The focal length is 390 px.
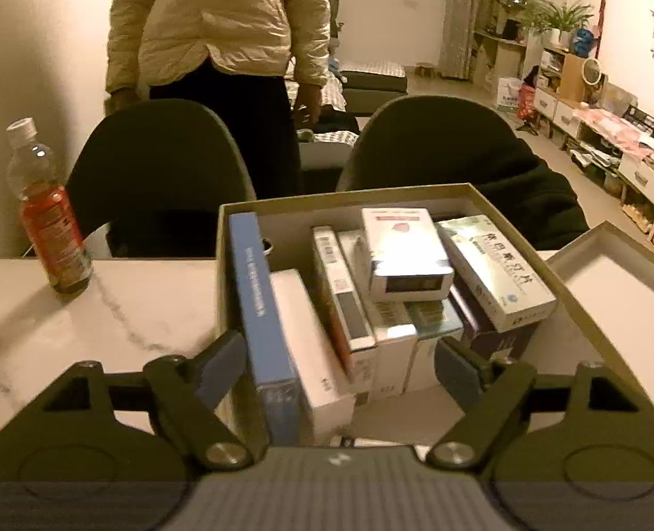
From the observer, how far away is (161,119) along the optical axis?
67.2cm

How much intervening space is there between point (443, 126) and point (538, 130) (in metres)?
3.020

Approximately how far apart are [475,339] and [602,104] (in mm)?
2758

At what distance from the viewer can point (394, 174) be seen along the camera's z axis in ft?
2.465

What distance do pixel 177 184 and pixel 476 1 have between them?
4280 millimetres

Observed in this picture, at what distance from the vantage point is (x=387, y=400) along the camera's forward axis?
290 mm

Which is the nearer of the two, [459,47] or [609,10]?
[609,10]

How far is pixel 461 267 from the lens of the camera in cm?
27.9

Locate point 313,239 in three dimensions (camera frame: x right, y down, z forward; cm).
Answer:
(-1.1, -2.1, 31.6)

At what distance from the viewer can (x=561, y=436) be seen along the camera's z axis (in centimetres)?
5.7

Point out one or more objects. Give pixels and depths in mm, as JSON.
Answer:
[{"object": "tan storage box", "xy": [510, 234], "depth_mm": 292}, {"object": "tall blue carton", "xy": [261, 312], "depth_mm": 230}, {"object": "white carton", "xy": [308, 343], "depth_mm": 258}, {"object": "narrow barcoded carton", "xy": [342, 302], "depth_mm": 261}, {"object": "green-and-white carton", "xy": [497, 270], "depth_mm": 261}, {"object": "red-labelled bottle", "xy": [49, 218], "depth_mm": 311}]

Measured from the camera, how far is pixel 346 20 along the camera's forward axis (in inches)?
150.27

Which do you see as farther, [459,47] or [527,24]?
[459,47]

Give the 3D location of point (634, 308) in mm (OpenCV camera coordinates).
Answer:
(366, 57, 357)

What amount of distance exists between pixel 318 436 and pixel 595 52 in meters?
3.111

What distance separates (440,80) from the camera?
4.231 meters

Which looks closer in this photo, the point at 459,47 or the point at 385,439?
the point at 385,439

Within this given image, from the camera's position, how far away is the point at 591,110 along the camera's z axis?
79.08 inches
